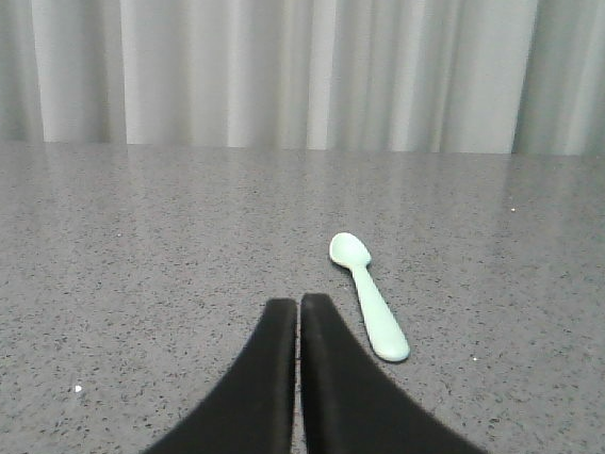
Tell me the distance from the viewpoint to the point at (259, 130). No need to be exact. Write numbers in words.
Seventy-eight centimetres.
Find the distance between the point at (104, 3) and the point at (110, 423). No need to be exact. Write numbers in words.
Sixty-four centimetres.
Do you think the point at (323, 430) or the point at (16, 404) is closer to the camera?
The point at (323, 430).
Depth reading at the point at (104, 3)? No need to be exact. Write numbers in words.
Seventy-two centimetres.
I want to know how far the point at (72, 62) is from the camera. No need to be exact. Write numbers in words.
Seventy-three centimetres.
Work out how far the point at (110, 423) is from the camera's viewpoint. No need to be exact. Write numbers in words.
Twenty-six centimetres.
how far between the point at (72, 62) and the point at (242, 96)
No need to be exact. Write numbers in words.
Twenty-four centimetres.
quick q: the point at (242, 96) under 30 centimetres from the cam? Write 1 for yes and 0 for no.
0
